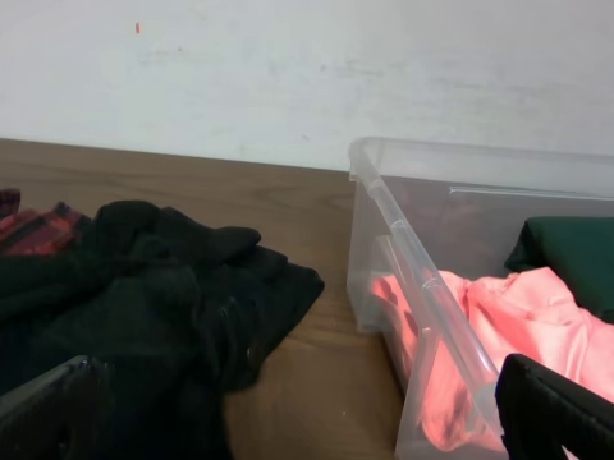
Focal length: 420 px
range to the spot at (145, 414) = 19.9 cm
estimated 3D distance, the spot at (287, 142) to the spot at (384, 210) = 38.5 cm
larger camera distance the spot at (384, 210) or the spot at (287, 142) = the spot at (287, 142)
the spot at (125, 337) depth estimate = 23.2 cm
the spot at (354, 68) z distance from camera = 54.9 cm
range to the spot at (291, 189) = 55.2 cm
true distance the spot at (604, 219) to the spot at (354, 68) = 33.3 cm
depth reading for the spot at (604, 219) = 39.1 cm
